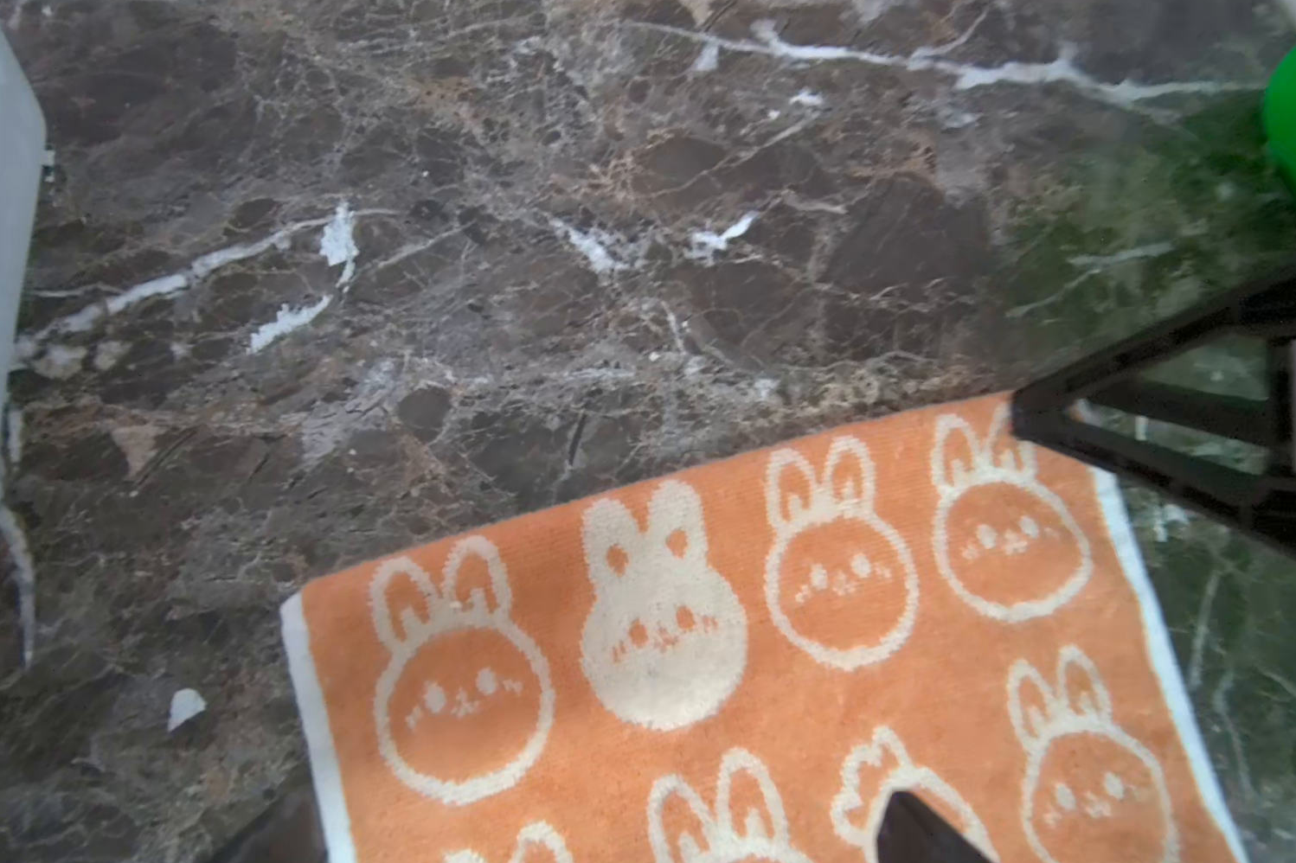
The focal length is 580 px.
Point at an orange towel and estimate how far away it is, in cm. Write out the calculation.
Location: (624, 700)
Opposite edges: (331, 858), (1184, 695)
Apparent size = √((1184 - 331)² + (858 - 695)²) = 868 px
True size ≈ 26.5 cm
Distance = focal length × true size / apparent size = 580 × 26.5 / 868 = 17.7 cm
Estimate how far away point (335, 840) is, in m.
0.155
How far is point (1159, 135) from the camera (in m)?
0.242
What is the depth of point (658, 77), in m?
0.223
